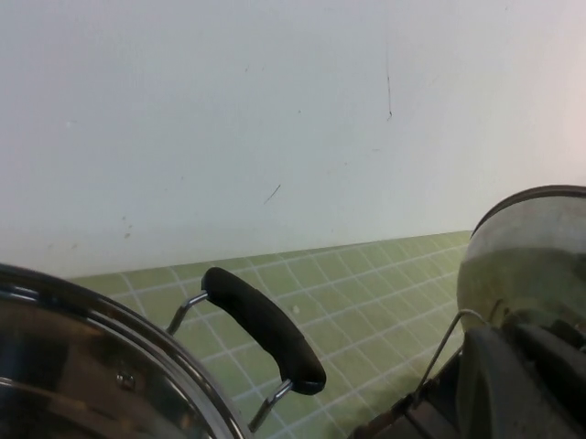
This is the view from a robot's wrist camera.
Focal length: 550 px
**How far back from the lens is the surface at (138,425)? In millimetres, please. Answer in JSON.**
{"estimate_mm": 284}

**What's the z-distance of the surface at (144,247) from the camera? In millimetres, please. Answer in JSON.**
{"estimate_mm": 511}

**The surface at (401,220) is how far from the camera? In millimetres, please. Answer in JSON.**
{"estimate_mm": 785}

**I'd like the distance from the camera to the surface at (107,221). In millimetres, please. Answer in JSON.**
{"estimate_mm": 462}

